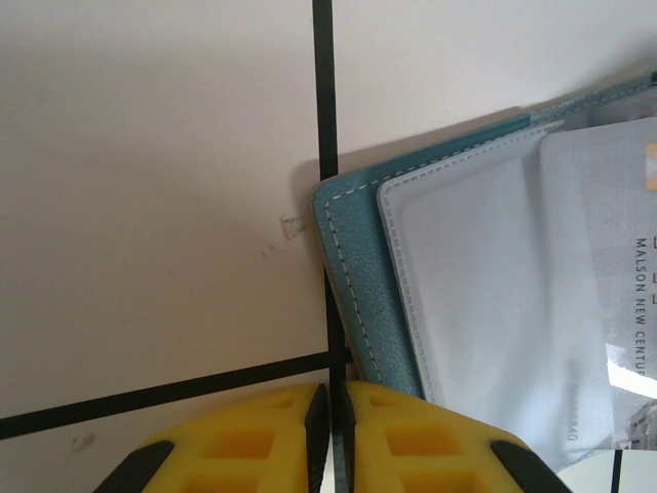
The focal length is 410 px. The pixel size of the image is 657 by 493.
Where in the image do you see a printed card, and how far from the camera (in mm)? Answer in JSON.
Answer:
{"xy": [616, 257], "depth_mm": 96}

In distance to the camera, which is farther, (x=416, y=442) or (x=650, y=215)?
(x=650, y=215)

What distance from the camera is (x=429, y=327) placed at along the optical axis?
0.285ft

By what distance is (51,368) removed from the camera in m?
0.070

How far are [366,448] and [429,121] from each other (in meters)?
0.065

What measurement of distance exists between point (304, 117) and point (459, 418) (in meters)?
0.062

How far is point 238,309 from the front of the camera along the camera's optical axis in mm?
80

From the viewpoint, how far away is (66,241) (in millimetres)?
68

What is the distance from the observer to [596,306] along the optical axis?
3.95 inches

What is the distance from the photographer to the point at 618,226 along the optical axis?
0.307ft

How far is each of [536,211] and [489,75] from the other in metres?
0.033

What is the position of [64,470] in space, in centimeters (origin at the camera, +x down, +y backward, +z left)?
(4.1, -7.4, 4.9)

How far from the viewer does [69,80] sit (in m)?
0.064

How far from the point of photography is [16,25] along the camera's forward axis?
0.198ft

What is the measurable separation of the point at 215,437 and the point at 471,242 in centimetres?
6.3

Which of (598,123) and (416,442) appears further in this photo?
(598,123)

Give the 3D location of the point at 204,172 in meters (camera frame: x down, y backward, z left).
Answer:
(-0.014, -0.073, 0.022)
